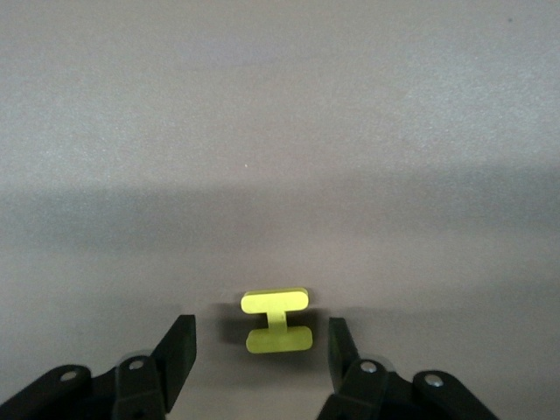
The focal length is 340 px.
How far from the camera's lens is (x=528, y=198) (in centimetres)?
15.3

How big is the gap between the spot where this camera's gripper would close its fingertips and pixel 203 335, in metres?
0.031

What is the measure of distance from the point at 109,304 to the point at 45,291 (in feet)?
0.114

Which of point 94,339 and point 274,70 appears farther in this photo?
point 94,339

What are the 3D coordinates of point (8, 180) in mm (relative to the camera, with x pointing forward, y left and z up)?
(167, 136, 16)

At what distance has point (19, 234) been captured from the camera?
0.559 feet

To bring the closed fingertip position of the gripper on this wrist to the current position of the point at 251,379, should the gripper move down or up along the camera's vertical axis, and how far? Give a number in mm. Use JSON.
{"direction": "down", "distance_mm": 23}

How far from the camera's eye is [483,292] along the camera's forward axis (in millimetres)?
160

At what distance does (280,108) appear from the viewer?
0.155 meters

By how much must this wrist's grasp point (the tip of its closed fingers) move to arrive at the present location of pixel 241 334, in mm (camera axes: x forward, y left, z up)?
(6, 10, 1)

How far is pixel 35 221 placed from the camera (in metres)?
0.169

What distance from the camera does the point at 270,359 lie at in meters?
0.171

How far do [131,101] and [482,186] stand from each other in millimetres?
167

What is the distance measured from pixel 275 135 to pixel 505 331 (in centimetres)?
14.4

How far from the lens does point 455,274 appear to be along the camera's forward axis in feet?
0.523

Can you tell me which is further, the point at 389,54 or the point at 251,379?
the point at 251,379

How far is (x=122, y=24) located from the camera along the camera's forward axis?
0.154m

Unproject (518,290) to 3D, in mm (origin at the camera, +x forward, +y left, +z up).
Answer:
(159, -111, -36)

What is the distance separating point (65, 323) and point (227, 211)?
106mm

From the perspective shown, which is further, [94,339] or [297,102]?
[94,339]

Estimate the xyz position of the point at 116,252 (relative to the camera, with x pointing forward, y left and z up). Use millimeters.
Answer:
(168, 83, -19)

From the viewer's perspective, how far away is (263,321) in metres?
0.169

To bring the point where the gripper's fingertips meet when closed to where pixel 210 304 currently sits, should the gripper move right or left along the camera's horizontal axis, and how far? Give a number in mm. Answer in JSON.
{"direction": "left", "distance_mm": 26}

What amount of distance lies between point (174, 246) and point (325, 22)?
0.125 m

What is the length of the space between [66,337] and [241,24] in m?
0.179
